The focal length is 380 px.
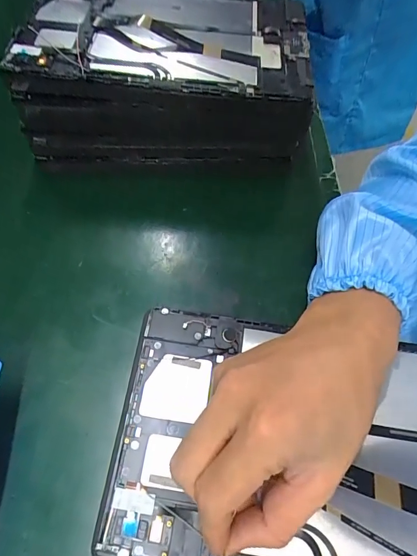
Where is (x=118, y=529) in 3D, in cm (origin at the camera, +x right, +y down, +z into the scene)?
(-4.9, 13.8, 20.7)

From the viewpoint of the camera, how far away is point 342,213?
0.273 meters

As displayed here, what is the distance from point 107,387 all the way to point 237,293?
12.5 centimetres

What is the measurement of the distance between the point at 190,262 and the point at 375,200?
0.487ft

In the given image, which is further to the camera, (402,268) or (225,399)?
(402,268)

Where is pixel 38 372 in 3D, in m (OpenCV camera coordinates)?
(-0.124, 0.069, 0.275)

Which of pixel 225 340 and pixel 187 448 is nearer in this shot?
pixel 187 448

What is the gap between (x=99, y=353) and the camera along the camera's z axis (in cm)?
28.6

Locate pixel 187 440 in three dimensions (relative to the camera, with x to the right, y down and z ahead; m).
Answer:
(-0.010, 0.081, 0.188)

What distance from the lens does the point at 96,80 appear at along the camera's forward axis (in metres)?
0.293

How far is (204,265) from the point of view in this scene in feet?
1.072

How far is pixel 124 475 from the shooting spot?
8.71 inches

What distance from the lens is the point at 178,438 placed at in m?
0.234

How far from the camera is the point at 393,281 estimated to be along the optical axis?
0.233 m

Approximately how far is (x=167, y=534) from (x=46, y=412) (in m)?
0.114

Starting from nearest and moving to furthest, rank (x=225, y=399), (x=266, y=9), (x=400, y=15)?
(x=225, y=399)
(x=266, y=9)
(x=400, y=15)

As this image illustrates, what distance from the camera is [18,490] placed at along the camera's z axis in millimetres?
233

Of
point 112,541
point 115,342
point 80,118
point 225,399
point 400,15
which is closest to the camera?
point 225,399

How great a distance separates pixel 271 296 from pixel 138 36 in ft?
0.806

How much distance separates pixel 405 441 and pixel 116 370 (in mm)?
198

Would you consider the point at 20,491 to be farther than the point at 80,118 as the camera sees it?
No

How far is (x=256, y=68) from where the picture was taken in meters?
0.313

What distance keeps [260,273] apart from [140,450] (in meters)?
0.169
